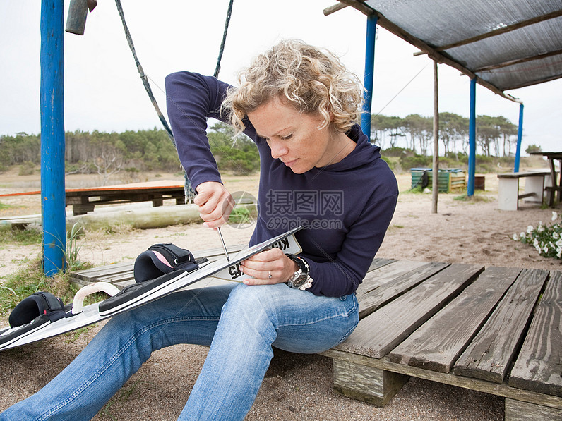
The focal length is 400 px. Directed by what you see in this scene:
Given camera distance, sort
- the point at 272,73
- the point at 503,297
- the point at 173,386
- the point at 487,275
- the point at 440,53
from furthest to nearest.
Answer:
1. the point at 440,53
2. the point at 487,275
3. the point at 503,297
4. the point at 173,386
5. the point at 272,73

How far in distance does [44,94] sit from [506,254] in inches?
134

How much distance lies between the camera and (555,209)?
6098 mm

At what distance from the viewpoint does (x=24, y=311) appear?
3.38 ft

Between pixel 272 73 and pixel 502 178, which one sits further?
pixel 502 178

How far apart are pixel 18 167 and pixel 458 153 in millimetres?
25409

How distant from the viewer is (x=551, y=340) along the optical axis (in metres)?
1.12

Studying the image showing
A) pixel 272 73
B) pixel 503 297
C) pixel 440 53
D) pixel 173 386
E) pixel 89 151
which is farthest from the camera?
pixel 89 151

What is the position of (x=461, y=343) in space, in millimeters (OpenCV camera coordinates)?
(507, 373, 1117)

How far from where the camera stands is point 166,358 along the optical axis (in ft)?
4.77

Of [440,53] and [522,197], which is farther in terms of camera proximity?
[522,197]

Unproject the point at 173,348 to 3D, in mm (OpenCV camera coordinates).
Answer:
(-423, 544, 1563)

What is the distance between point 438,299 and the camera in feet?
4.94

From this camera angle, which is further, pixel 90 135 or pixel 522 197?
pixel 90 135

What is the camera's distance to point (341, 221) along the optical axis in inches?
41.7

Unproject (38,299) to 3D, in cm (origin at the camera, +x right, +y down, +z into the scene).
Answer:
(-61, 22, 100)

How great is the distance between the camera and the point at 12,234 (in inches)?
170

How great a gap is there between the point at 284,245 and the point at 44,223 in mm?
1672

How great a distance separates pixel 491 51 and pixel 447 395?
512 centimetres

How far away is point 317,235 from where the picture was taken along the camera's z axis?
3.59 feet

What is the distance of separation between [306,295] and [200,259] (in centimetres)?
29

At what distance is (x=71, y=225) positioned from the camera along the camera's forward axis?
4.52 m

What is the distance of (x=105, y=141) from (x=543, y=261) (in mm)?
12742
